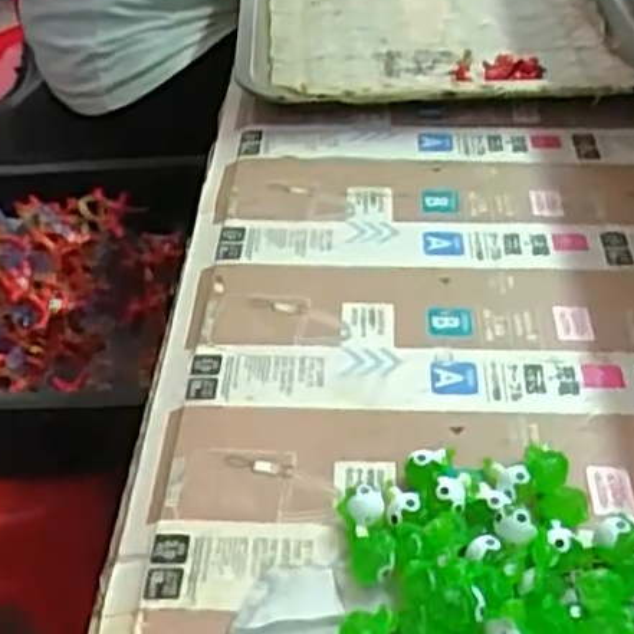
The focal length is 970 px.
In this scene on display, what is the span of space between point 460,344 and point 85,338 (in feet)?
1.38

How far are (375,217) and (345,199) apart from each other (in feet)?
0.07

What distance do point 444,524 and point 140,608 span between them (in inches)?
4.24

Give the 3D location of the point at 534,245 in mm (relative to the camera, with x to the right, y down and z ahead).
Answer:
(107, -36, 478)

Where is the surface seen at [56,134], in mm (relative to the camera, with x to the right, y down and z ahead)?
(-310, -217, 1156)

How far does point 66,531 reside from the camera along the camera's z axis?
2.367 feet

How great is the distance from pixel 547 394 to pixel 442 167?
17.9cm

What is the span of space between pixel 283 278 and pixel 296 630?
7.62 inches

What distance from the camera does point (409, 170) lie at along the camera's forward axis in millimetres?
530

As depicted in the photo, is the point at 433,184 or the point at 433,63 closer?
the point at 433,184

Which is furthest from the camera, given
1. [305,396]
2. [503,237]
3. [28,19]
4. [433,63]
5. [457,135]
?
[28,19]

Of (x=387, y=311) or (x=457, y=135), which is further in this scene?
(x=457, y=135)

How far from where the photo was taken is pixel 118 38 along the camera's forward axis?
1.03m

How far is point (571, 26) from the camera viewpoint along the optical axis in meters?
0.67

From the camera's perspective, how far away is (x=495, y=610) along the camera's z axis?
302 millimetres

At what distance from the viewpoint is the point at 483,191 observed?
510mm

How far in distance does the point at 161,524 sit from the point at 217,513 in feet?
0.07

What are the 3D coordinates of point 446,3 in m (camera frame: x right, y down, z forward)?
(0.095, -0.229, 0.711)

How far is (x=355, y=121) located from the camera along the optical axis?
56.9cm

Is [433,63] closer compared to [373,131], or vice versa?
[373,131]

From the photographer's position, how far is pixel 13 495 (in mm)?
719

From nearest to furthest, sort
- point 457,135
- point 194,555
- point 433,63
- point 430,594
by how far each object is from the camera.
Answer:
point 430,594 < point 194,555 < point 457,135 < point 433,63

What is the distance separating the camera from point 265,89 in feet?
1.84
